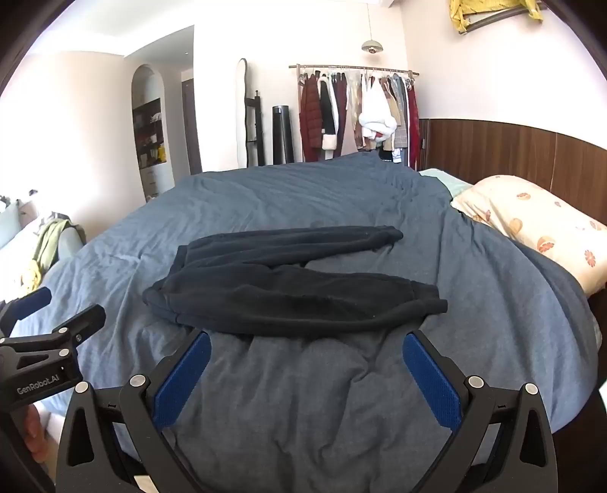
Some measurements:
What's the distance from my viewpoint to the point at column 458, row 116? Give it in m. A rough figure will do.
Somewhere near 1.0 meters.
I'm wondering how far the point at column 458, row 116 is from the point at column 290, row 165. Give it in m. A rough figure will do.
Just about 1.2 meters.
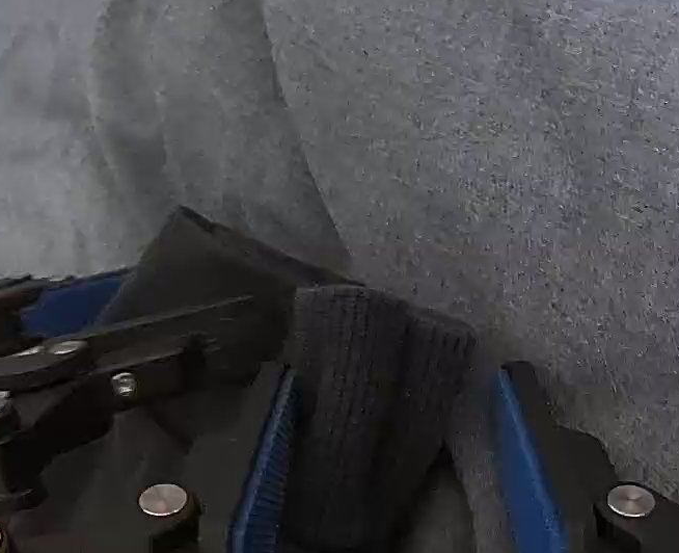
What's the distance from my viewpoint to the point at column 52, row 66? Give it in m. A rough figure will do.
Somewhere near 0.3 meters.
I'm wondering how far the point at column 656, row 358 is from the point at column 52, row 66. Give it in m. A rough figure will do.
Just about 0.3 meters.
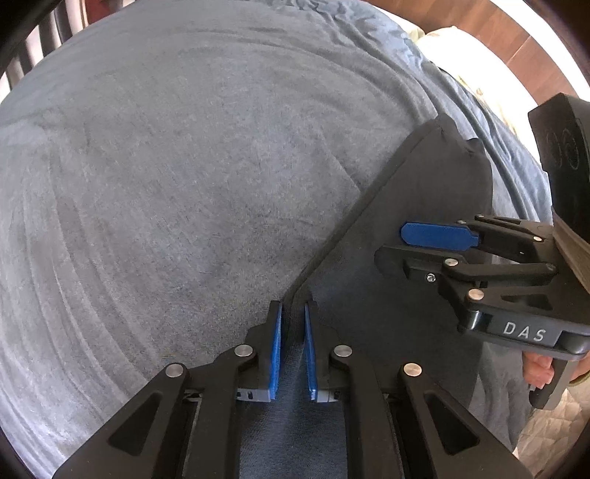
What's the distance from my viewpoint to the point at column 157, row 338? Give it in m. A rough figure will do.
Somewhere near 0.1 meters.
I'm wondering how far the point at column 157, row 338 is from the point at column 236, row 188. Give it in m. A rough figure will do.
Just about 0.1 meters.
